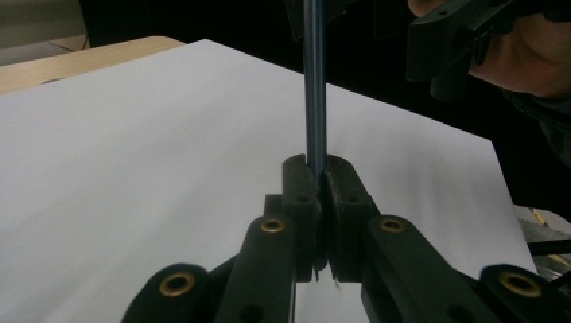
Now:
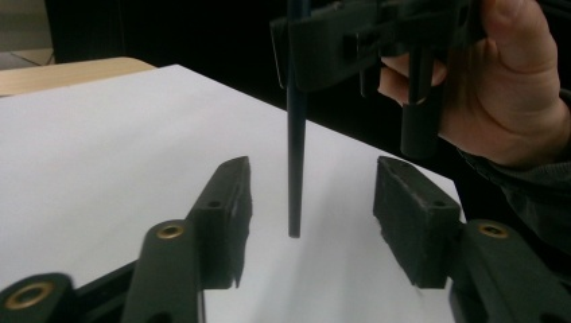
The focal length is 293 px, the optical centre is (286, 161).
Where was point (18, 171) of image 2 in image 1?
[78, 145]
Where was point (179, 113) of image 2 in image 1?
[212, 87]
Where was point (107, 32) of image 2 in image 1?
[133, 14]
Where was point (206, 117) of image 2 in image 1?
[238, 90]
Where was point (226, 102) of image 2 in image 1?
[256, 74]
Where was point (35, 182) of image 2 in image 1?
[94, 154]
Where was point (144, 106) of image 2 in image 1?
[179, 82]
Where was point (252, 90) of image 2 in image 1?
[278, 63]
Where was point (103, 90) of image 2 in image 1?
[139, 69]
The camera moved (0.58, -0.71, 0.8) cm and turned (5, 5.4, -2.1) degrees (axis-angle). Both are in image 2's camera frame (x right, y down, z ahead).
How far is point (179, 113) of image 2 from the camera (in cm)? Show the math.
Match in image 1: (212, 87)
Lens distortion: small
With the camera's turn undone = (212, 87) rotated by (-5, -5.4, 2.1) degrees = (186, 109)
Parallax in x = 186 - 179 = 7 px, too small to triangulate
Depth ≈ 36.9 cm
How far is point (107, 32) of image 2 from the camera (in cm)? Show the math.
Match in image 1: (133, 14)
Lens distortion: small
With the camera's turn undone = (133, 14) rotated by (-5, -5.4, 2.1) degrees = (108, 32)
Parallax in x = 108 - 107 = 1 px, too small to triangulate
Depth ≈ 120.3 cm
